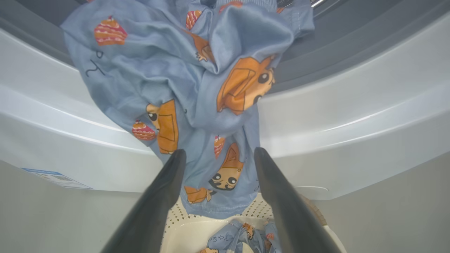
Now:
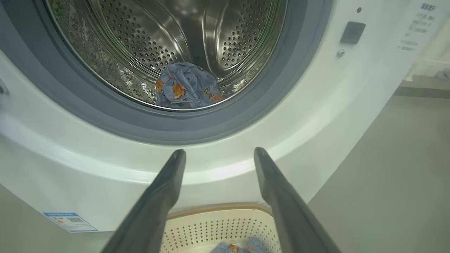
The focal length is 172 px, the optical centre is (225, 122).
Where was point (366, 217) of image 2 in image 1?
[409, 214]
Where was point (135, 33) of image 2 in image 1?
out of view
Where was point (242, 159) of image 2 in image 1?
[292, 135]
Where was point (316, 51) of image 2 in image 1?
out of view
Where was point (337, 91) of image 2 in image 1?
out of view
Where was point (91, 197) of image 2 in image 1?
[69, 160]
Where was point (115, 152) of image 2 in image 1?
[86, 103]
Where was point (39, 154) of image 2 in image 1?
out of view
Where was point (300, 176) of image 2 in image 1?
[367, 168]
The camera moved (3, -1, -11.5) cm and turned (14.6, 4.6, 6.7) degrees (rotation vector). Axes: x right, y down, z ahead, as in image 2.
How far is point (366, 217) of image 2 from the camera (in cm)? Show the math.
Match in image 1: (409, 214)
Lens distortion: too large to triangulate
Estimated depth: about 45.5 cm
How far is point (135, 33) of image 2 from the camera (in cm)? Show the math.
Match in image 1: out of view, so can't triangulate
Estimated depth: about 43.8 cm
